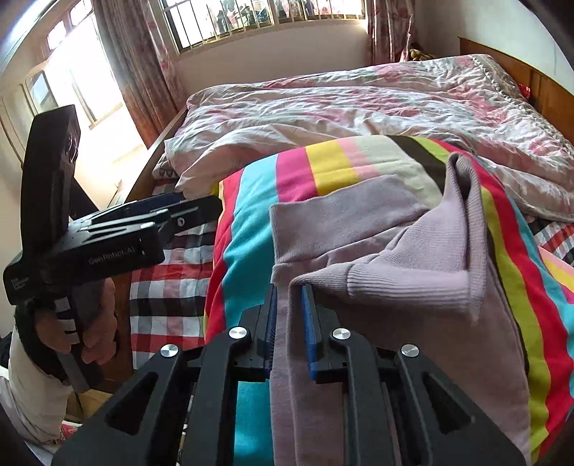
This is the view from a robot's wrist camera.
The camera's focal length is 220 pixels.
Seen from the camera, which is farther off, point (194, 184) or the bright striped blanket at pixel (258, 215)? Point (194, 184) is the more distant one.
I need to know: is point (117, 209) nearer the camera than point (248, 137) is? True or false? true
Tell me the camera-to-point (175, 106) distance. Roughly 139.0 centimetres from the viewpoint.
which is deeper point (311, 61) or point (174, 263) Point (311, 61) is further.
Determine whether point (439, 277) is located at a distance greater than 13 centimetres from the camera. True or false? false
